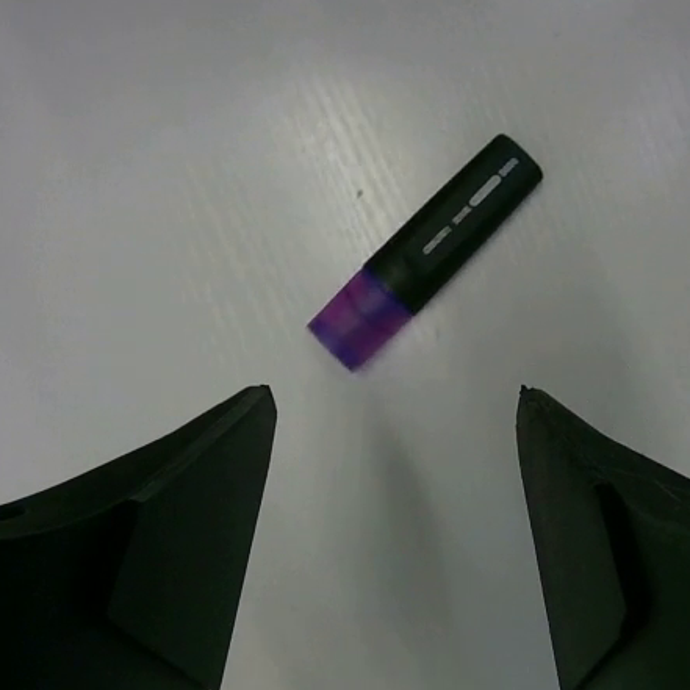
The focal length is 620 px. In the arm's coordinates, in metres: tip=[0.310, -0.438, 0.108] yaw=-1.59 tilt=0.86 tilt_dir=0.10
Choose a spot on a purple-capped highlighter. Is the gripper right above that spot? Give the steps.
Purple-capped highlighter: at (420, 258)
Going straight down, the gripper lands at: (431, 372)
Offset right in the image: about -0.002 m
Offset up in the image: about 0.044 m
Image right, in the arm's axes = (cos(yaw), sin(yaw)) = (cos(-1.59), sin(-1.59)) = (-0.019, -1.000)
Image up, in the arm's axes = (-sin(yaw), cos(yaw)) = (1.000, -0.019)
Move = offset right * image right + offset up * image up = -0.002 * (-0.019, -1.000) + 0.044 * (1.000, -0.019) = (0.044, 0.001) m
Target = tip + move = (0.310, -0.438) + (0.044, 0.001) = (0.354, -0.437) m
Distance to move = sqrt(0.044^2 + 0.001^2) = 0.044 m
Lined up (within 0.02 m)? 0.044 >= 0.02, so no
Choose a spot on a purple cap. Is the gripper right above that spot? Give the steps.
Purple cap: at (360, 319)
Going straight down, the gripper lands at: (431, 372)
Offset right in the image: about -0.024 m
Offset up in the image: about 0.022 m
Image right, in the arm's axes = (cos(yaw), sin(yaw)) = (cos(-1.59), sin(-1.59)) = (-0.019, -1.000)
Image up, in the arm's axes = (-sin(yaw), cos(yaw)) = (1.000, -0.019)
Move = offset right * image right + offset up * image up = -0.024 * (-0.019, -1.000) + 0.022 * (1.000, -0.019) = (0.022, 0.024) m
Target = tip + move = (0.310, -0.438) + (0.022, 0.024) = (0.332, -0.414) m
Distance to move = sqrt(0.022^2 + 0.024^2) = 0.033 m
Lined up (within 0.02 m)? 0.033 >= 0.02, so no
